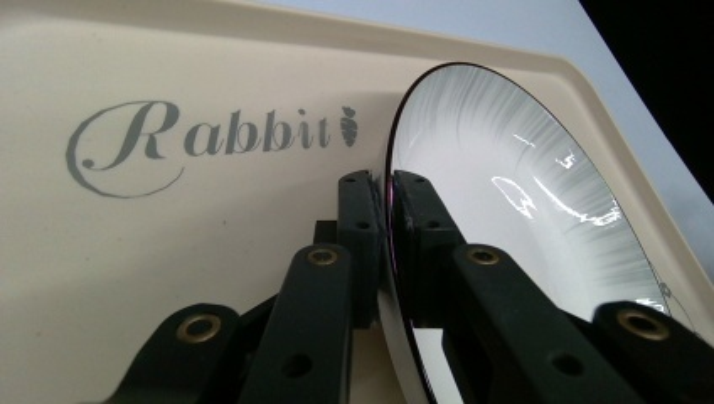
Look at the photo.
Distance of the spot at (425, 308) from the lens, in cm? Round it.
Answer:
That's 8 cm.
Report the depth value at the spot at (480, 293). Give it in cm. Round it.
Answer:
The spot at (480, 293) sits about 6 cm away.
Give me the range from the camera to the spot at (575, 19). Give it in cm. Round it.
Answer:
Roughly 41 cm from the viewpoint.
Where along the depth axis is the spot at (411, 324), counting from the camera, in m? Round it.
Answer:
0.08 m or so.
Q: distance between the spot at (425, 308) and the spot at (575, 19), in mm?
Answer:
approx 457 mm
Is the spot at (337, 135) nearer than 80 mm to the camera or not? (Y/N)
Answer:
N
